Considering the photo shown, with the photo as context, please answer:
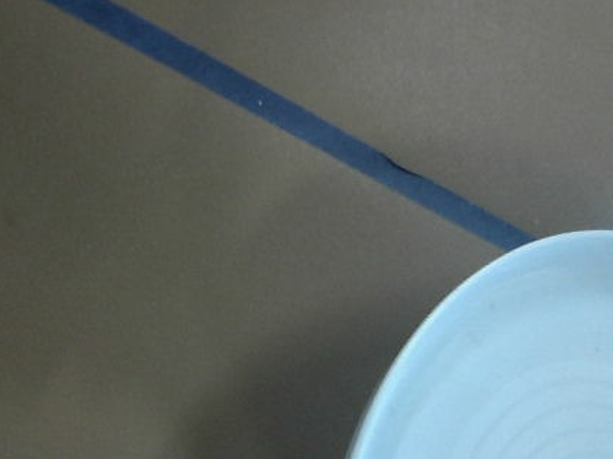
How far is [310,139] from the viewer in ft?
0.710

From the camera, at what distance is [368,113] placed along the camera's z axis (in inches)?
8.86

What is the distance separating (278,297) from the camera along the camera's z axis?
209 millimetres

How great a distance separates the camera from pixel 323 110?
219mm

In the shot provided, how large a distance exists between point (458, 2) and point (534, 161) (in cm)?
6.3

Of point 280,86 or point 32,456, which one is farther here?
point 280,86

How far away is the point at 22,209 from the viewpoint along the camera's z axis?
184 millimetres

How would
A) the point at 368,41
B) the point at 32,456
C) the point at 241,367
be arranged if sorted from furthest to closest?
the point at 368,41 > the point at 241,367 > the point at 32,456

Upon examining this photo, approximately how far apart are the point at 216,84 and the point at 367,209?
6.3cm

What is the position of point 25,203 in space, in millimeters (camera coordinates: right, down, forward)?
(-78, -7, 185)

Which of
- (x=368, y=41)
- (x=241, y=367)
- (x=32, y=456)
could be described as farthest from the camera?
(x=368, y=41)

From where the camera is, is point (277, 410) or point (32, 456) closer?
point (32, 456)

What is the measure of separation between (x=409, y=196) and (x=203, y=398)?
9.5 cm

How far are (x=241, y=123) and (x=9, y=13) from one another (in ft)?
0.236

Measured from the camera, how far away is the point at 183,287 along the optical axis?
19.9 cm

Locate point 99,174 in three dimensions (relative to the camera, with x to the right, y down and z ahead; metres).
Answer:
(-0.059, -0.016, 0.192)

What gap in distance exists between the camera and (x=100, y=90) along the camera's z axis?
0.194m

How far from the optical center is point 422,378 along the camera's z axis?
0.185m

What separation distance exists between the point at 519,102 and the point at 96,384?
0.569ft

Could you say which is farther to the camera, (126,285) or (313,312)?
(313,312)

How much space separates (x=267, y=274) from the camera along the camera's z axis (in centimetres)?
20.9

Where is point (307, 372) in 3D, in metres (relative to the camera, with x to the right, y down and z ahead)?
(0.000, 0.045, 0.210)

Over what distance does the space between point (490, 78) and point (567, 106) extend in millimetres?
34
